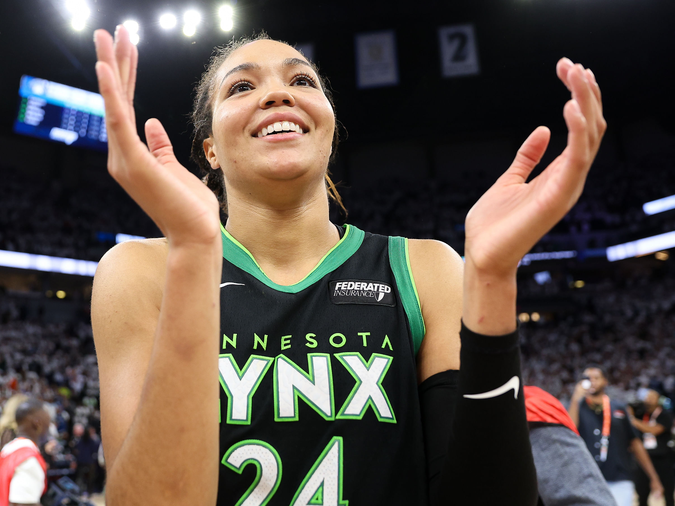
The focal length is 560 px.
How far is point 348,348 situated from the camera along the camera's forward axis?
1.25m

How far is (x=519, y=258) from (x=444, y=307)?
40 centimetres

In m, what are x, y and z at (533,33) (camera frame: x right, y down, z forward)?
(5.83, -6.52, 16.76)

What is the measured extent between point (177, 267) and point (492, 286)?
1.77ft

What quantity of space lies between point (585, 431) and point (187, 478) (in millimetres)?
5160

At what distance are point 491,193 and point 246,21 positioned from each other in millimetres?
13443

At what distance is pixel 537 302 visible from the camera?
22.5 meters

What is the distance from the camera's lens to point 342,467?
1.14m

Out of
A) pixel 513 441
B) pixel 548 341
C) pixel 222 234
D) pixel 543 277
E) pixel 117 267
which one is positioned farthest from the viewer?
pixel 543 277

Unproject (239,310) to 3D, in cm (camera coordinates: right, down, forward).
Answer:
(-22, 13, 129)

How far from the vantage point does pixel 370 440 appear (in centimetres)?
117

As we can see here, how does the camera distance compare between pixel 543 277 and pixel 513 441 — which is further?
pixel 543 277

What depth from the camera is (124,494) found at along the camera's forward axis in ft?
3.08

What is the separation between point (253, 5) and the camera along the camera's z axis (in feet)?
40.4

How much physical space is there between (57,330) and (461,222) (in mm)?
15322

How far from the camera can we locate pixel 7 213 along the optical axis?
20799 mm

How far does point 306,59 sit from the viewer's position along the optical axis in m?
1.63

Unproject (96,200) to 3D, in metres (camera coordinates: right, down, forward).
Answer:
(-10.00, -2.18, 23.24)

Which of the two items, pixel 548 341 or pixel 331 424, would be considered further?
pixel 548 341

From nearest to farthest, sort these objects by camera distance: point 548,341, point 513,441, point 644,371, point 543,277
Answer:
point 513,441 → point 644,371 → point 548,341 → point 543,277

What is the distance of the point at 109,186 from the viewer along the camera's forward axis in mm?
24018

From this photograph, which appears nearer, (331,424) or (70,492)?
(331,424)

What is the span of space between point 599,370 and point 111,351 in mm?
5171
